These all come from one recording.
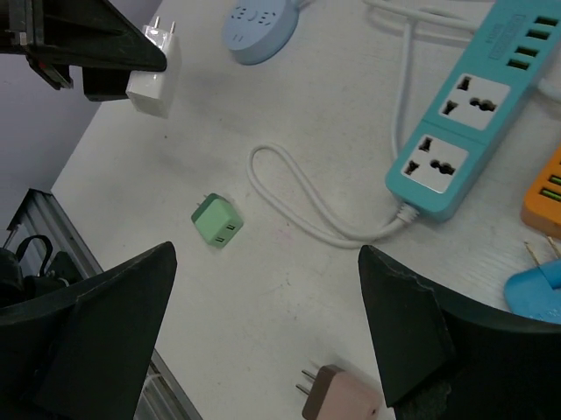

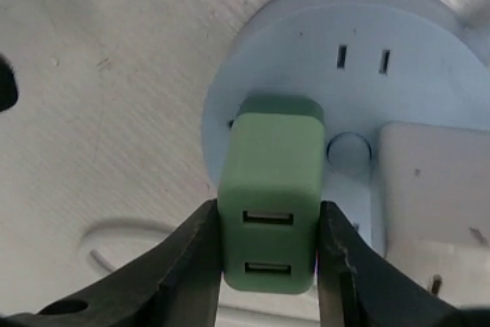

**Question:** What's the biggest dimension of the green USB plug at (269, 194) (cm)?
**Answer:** 5.8 centimeters.

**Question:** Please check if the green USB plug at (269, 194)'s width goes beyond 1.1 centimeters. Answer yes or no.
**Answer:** Yes.

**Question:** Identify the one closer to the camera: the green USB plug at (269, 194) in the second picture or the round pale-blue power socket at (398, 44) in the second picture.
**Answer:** The green USB plug.

